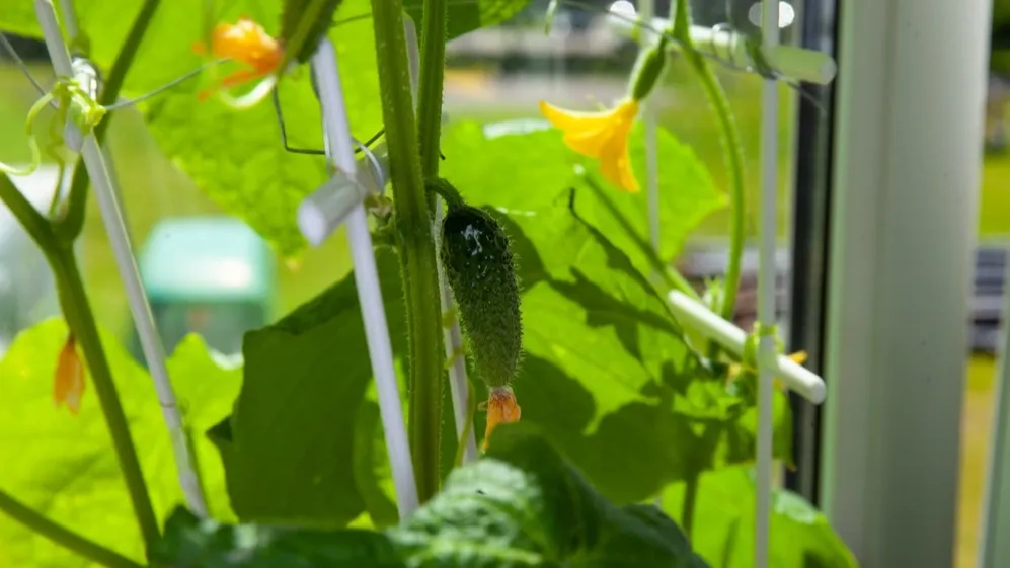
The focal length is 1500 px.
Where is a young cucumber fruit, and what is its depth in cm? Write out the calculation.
Pixel: (482, 288)
Edge pixels: (444, 180), (505, 385)
Size in pixels = sqrt((505 - 444)^2 + (385 - 180)^2) = 214 px
Actual size: about 7.0 cm
Depth = focal length * actual size / size in pixels = 1500 * 7.0 / 214 = 49.1 cm
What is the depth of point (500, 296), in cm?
49.1
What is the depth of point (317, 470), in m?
0.650
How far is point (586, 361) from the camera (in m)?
0.661
